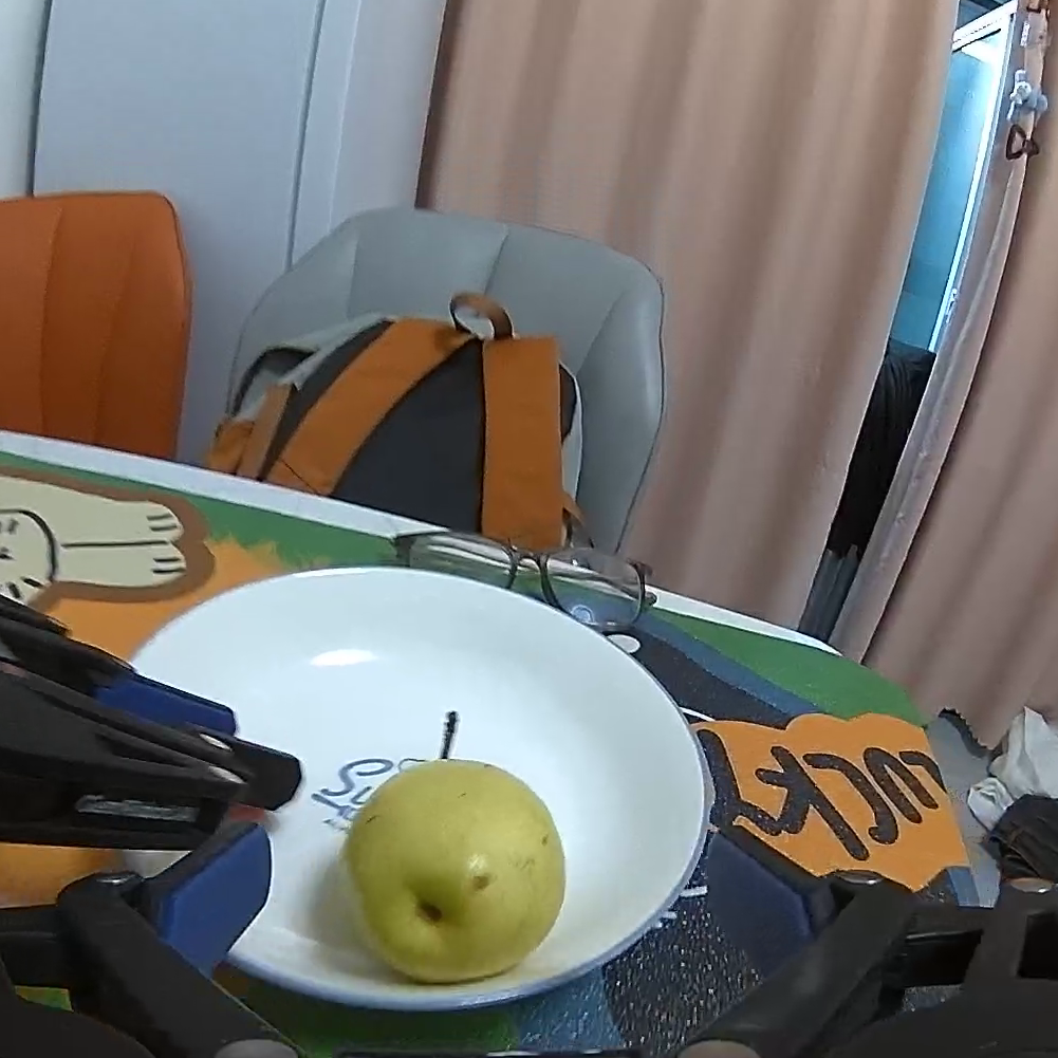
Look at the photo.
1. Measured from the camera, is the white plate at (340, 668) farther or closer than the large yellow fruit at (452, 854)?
Farther
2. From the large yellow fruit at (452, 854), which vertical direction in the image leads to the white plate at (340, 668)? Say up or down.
Up
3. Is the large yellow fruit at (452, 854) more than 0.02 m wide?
Yep
